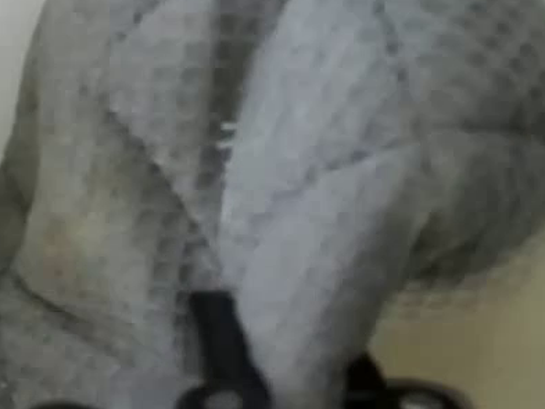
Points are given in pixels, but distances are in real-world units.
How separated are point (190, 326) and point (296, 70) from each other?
0.138 feet

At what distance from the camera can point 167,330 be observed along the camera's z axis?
149mm

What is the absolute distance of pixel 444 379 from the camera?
0.206 meters

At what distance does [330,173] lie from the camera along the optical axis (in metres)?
0.142

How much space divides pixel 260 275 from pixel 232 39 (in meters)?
0.035

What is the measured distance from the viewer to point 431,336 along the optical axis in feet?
0.679

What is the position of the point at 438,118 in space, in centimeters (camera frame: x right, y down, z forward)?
(2.2, -1.1, 14.4)

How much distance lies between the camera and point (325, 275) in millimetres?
136

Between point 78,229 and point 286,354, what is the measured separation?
0.130ft

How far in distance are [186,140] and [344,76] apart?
0.024 metres

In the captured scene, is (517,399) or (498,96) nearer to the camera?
(498,96)

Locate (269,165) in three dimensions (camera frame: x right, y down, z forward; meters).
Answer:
(-0.001, -0.005, 0.145)

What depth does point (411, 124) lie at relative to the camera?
0.468ft

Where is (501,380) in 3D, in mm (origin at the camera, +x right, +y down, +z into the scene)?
(42, 33, 202)

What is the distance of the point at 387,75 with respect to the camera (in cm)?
14.3

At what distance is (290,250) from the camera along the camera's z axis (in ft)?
0.455

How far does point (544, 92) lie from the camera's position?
15.1 cm

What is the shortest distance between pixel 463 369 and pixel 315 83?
0.083 m
